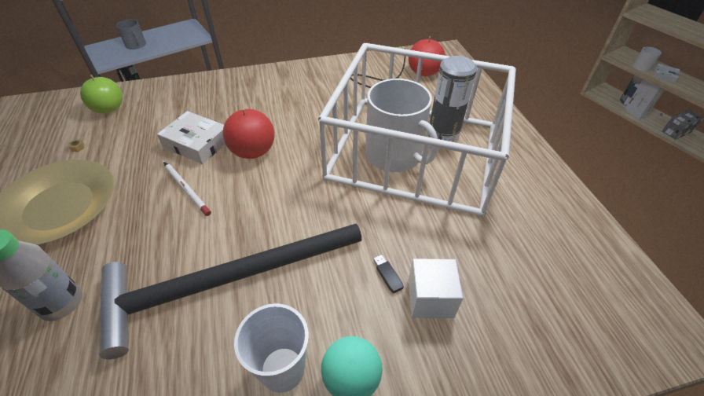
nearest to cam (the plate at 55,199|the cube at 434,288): The cube
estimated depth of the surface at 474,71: 578 mm
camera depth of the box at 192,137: 635 mm
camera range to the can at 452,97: 600 mm
